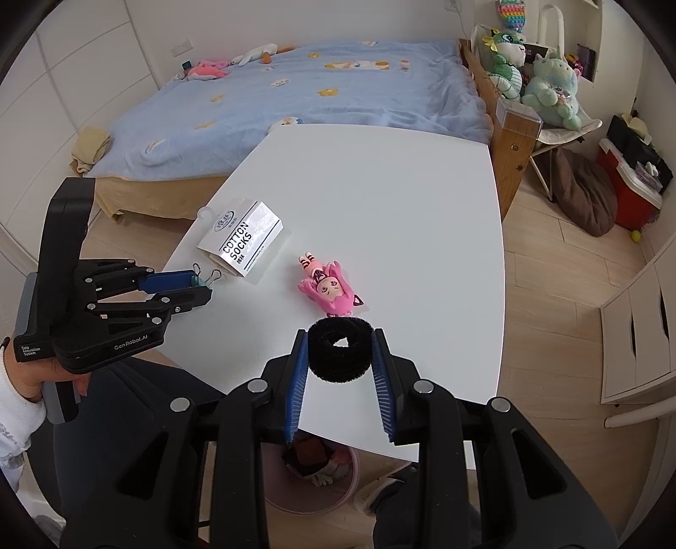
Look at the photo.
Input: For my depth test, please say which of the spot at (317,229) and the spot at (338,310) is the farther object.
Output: The spot at (317,229)
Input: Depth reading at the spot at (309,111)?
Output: 50.9 centimeters
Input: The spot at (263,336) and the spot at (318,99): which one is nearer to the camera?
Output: The spot at (263,336)
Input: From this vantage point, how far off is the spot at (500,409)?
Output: 6.1 centimeters
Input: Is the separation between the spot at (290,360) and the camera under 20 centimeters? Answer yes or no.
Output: Yes
